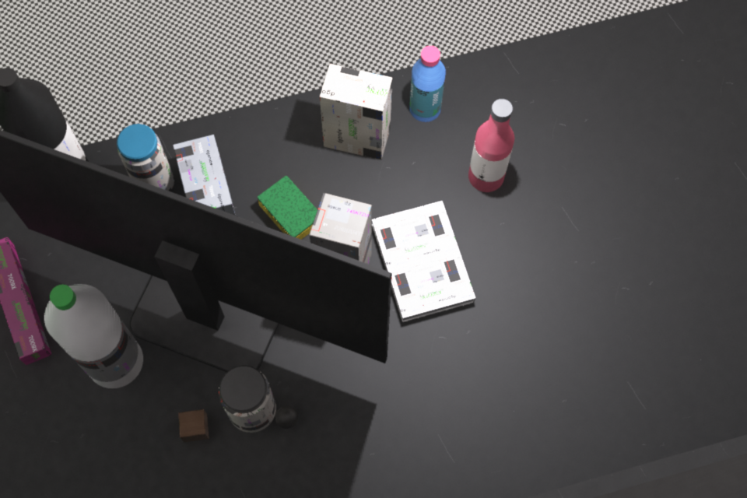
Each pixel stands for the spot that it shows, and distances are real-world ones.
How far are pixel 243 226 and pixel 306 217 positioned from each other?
1.498 ft

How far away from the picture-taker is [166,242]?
1436 millimetres

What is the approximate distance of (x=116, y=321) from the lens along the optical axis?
1.488 m

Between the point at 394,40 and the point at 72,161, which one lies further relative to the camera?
the point at 394,40

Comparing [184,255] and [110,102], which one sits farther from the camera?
[110,102]

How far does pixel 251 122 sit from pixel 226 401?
1.752 feet

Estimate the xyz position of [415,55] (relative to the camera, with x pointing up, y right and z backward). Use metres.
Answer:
(0.528, 0.116, -2.910)

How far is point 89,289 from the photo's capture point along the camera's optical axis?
1.441 m

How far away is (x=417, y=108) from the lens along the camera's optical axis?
1.787 metres

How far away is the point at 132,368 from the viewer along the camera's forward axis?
63.73 inches

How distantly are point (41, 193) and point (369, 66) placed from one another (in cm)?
156.4

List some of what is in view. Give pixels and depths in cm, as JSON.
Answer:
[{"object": "bottle", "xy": [93, 334], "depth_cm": 143.1}]

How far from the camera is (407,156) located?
1797 millimetres

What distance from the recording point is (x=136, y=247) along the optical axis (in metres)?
1.518

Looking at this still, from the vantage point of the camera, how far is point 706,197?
1.771m

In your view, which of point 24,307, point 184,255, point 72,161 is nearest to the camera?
point 72,161

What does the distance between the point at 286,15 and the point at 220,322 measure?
149.9 cm

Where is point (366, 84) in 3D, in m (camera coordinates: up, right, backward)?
(0.255, -0.011, -1.653)
